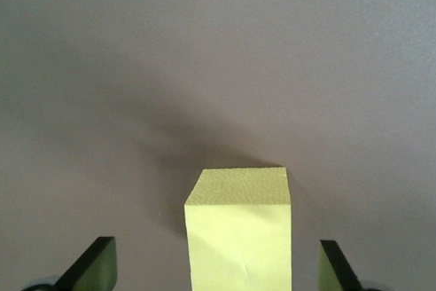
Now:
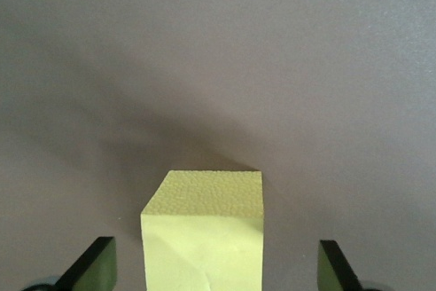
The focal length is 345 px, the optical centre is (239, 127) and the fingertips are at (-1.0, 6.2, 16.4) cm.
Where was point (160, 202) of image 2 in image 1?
[199, 195]
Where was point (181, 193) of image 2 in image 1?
[216, 187]
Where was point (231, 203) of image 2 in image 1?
[261, 194]
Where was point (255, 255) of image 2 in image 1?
[285, 238]
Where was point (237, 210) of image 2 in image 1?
[267, 199]
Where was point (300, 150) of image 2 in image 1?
[320, 146]
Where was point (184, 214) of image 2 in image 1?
[222, 204]
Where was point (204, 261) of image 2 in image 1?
[239, 245]
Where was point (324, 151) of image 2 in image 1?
[342, 146]
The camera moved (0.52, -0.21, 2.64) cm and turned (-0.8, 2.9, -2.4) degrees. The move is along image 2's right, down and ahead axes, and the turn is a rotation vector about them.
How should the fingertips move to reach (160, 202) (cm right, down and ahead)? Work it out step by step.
Match in image 1: (199, 195)
Lens distortion: small
Without the rotation = (199, 195) rotated by (0.8, -2.9, 2.4) degrees = (179, 188)
Disparity in x = 179 - 160 = 19 px
Pixels from centre = 179 - 239 = -60 px
Depth = (focal length * move right - pixels from centre * move ahead) / disparity = (345 * 0.52 - (-60) * 2.64) / 19 = (179.4 - (-158.4)) / 19 = 337.8 / 19 = 17.8 cm
Right of the camera = (x - centre x) * depth / focal length = (160 - 239) * 17.8 / 345 = -4.1 cm
Down from the camera = (y - centre y) * depth / focal length = (202 - 127) * 17.8 / 345 = 3.9 cm
From the fingertips = (right, down, depth) - fingertips = (-4.1, 3.9, 17.8) - (-1.0, 6.2, 16.4) = (-3.1, -2.3, 1.4) cm
Between the fingers? no
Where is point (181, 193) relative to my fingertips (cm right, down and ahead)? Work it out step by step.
Match in image 1: (216, 187)
Lens distortion: small
Without the rotation = (216, 187) rotated by (0.8, -2.9, 2.4) degrees = (196, 181)
Disparity in x = 196 - 181 = 15 px
Pixels from centre = 196 - 239 = -43 px
Depth = (focal length * move right - pixels from centre * move ahead) / disparity = (345 * 0.52 - (-43) * 2.64) / 15 = (179.4 - (-113.52)) / 15 = 292.92 / 15 = 19.5 cm
Right of the camera = (x - centre x) * depth / focal length = (181 - 239) * 19.5 / 345 = -3.3 cm
Down from the camera = (y - centre y) * depth / focal length = (193 - 127) * 19.5 / 345 = 3.7 cm
From the fingertips = (right, down, depth) - fingertips = (-3.3, 3.7, 19.5) - (-1.0, 6.2, 16.4) = (-2.3, -2.5, 3.1) cm
Between the fingers? no
